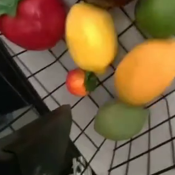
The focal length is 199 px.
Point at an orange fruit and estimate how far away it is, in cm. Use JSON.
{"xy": [147, 70], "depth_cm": 17.1}
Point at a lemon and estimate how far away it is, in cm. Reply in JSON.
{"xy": [91, 35], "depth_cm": 18.1}
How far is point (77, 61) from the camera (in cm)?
19.8
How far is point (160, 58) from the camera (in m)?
0.168
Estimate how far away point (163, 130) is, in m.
0.248
